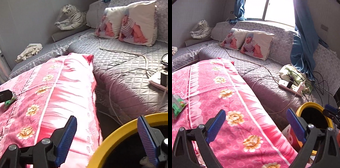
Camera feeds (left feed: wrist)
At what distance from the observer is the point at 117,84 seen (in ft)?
1.730

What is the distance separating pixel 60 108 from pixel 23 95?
0.705 ft

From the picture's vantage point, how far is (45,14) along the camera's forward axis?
205.7 cm

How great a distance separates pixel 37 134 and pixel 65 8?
218.6 centimetres

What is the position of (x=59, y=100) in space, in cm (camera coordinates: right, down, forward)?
(-7.3, 4.8, 35.0)

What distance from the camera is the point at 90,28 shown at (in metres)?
2.119

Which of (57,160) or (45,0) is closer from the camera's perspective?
(57,160)

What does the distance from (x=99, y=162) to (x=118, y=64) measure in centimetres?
56.2

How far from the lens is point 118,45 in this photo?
3.063 ft

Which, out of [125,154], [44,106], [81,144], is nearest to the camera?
[125,154]

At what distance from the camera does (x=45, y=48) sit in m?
1.966

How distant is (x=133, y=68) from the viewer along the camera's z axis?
0.552 m

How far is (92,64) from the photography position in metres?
0.705

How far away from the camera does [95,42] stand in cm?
117.5

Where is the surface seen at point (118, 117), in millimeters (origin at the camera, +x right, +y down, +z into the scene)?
(167, 165, 574)

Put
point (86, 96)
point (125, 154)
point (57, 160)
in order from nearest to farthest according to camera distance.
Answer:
point (57, 160) < point (125, 154) < point (86, 96)

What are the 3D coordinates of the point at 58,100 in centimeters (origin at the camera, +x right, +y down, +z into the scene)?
(-7.4, 4.9, 34.8)

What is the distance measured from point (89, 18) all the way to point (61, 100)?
6.730 ft

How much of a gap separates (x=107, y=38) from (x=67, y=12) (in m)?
1.239

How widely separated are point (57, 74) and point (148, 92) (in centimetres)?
35.2

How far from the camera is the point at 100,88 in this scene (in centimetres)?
67.8

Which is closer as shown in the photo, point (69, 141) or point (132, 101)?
point (69, 141)

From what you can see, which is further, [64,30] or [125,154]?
[64,30]
